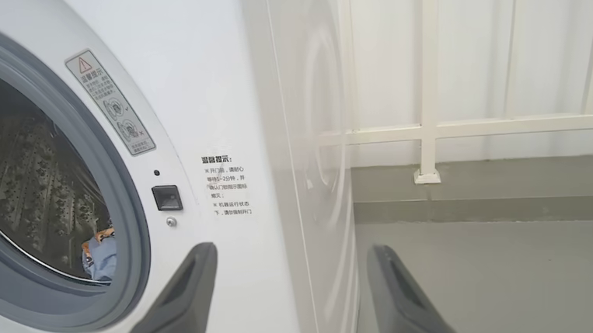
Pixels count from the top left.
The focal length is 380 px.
**depth of the spot at pixel (157, 158)
(A) 291mm (B) 482mm (C) 176mm (D) 106mm**
A

**What's the camera's distance to the spot at pixel (100, 157)?
(A) 179mm (B) 496mm (C) 298mm (D) 108mm**
C

**In this picture, how far from the camera is the spot at pixel (545, 182)?
(A) 2157mm (B) 264mm (C) 1071mm (D) 531mm**
C

**What's the camera's distance to the spot at pixel (373, 95)?
(A) 784mm (B) 1209mm (C) 330mm (D) 509mm**
B

**What distance separates the spot at pixel (359, 321) from the camera?
(A) 440mm (B) 255mm (C) 148mm (D) 759mm**
D

**I'd like the distance from the camera to the spot at pixel (398, 23).
(A) 1127mm (B) 2422mm**
A

